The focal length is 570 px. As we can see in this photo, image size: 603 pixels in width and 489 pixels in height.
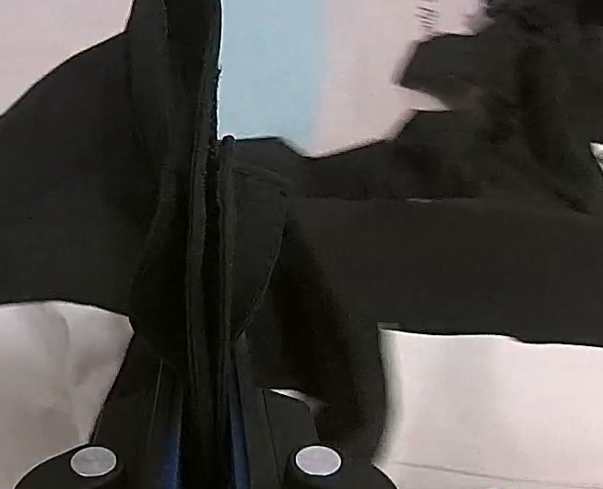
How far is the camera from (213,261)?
0.102 m

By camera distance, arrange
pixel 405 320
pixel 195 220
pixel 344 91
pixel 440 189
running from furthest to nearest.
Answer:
1. pixel 344 91
2. pixel 440 189
3. pixel 405 320
4. pixel 195 220

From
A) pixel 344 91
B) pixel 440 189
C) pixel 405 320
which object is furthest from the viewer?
pixel 344 91

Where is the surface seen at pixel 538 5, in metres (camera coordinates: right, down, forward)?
(0.210, -0.198, 0.426)

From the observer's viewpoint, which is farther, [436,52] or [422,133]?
[436,52]

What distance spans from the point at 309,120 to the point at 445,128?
0.096m

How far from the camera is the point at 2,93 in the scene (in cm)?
34.6

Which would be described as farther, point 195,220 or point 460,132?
point 460,132

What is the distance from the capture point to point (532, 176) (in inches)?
14.35

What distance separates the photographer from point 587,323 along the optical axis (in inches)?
12.20

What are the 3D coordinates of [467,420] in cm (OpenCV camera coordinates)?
(8.6, 8.8, 27.1)

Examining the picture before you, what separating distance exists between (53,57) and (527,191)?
1.126ft

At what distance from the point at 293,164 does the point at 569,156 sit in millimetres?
197

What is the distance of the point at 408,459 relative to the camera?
0.258m

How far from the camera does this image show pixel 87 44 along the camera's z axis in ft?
1.255

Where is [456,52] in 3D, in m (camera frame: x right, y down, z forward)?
(0.124, -0.145, 0.411)

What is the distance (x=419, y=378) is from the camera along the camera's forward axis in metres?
0.276

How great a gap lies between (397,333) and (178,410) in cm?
20.1

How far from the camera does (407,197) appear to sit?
1.078 ft

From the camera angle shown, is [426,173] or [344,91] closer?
[426,173]

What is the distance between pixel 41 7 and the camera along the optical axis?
39.6 cm

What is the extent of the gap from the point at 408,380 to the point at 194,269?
20.1 centimetres
